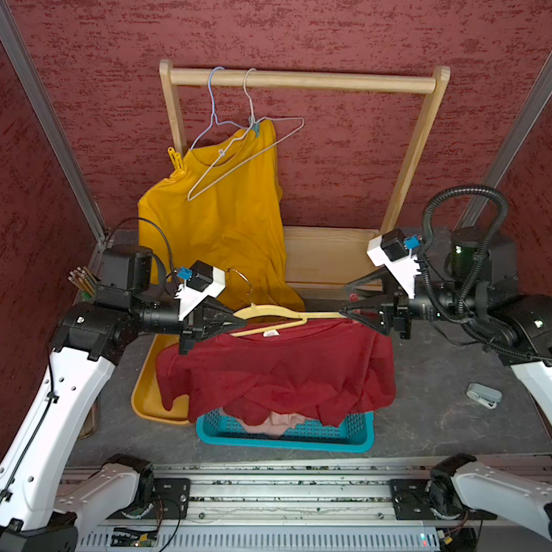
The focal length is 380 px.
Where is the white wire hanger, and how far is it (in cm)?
(269, 146), 91.4 cm
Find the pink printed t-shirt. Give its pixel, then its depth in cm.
(277, 424), 80.8 cm
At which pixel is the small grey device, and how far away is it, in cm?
(478, 393), 87.8 cm
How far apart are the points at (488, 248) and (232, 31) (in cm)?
68.4
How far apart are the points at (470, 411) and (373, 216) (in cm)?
61.1
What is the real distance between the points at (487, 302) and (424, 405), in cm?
52.7
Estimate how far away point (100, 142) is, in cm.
101.8
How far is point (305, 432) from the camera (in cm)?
83.8
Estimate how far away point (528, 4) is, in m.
0.770
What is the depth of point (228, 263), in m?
1.044
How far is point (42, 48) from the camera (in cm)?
83.4
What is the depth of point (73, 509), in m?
0.478
